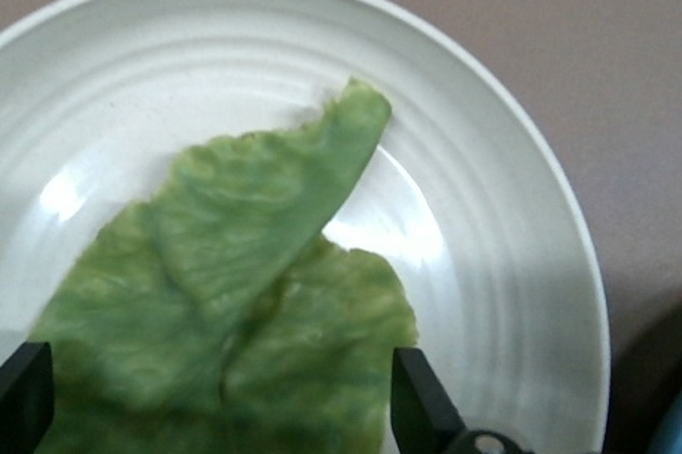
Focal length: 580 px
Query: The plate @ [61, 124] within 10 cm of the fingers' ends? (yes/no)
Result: yes
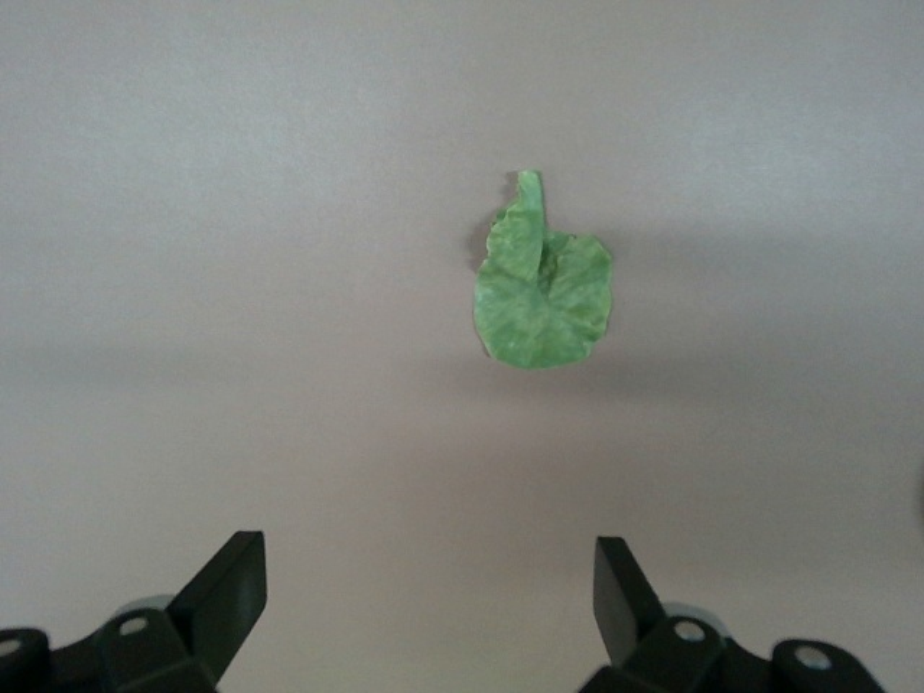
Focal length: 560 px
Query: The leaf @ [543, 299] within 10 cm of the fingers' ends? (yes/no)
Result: no
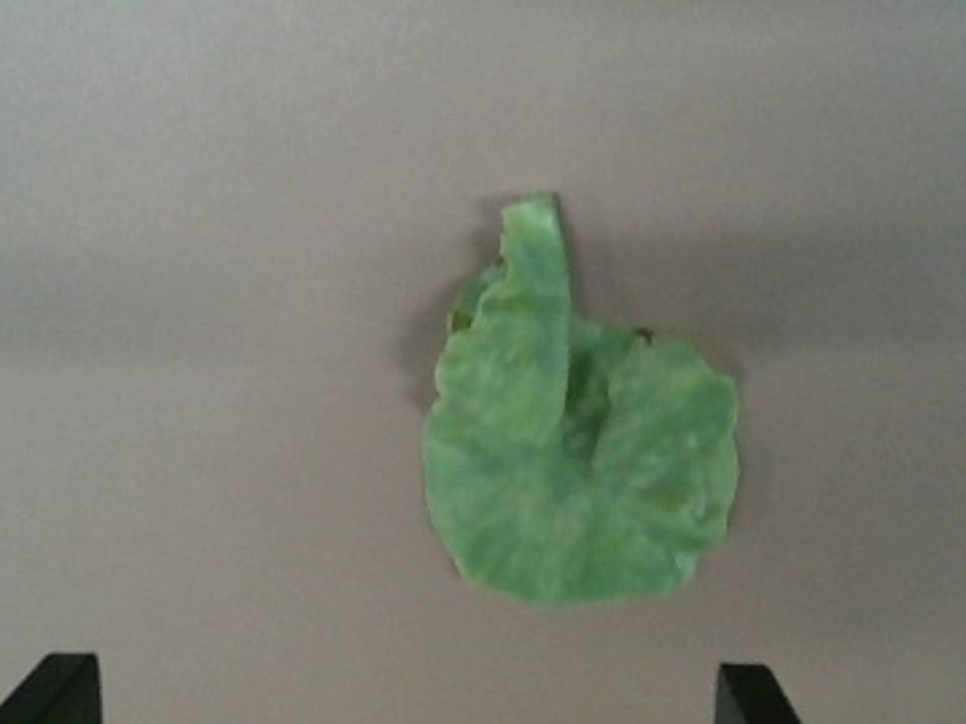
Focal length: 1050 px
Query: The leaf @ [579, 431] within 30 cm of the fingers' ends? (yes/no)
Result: yes
